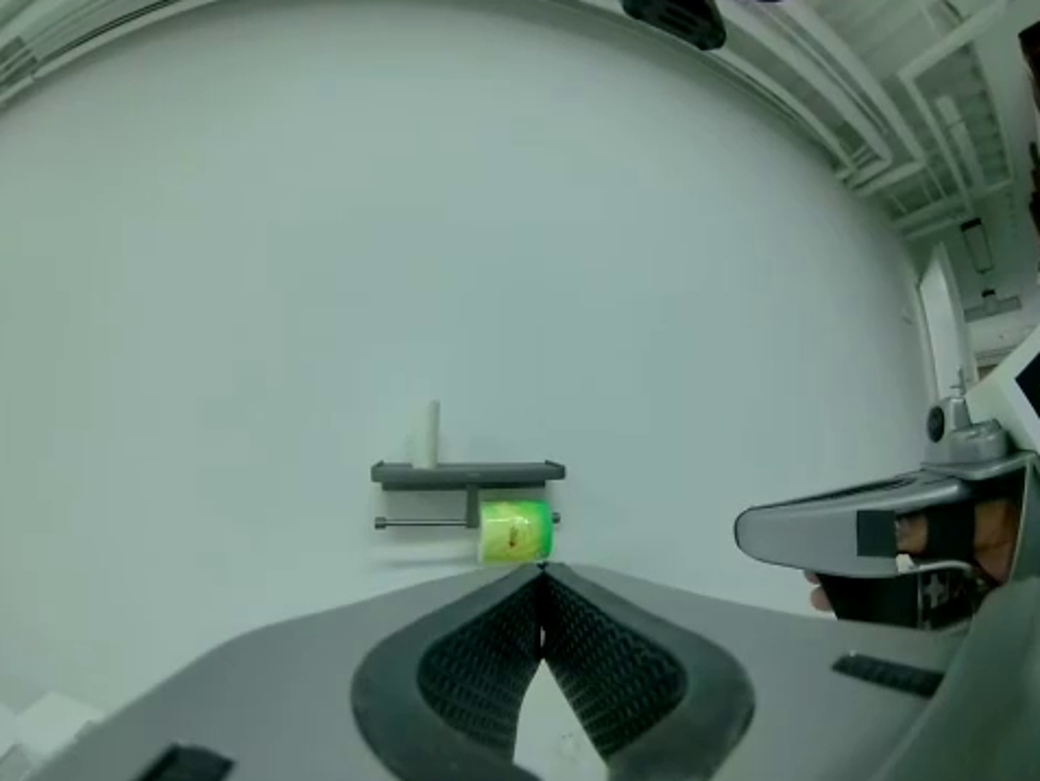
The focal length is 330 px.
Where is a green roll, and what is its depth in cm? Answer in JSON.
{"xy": [513, 531], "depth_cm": 44.9}
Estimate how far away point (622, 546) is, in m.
0.624
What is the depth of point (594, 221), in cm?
69.9
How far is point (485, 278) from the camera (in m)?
0.600
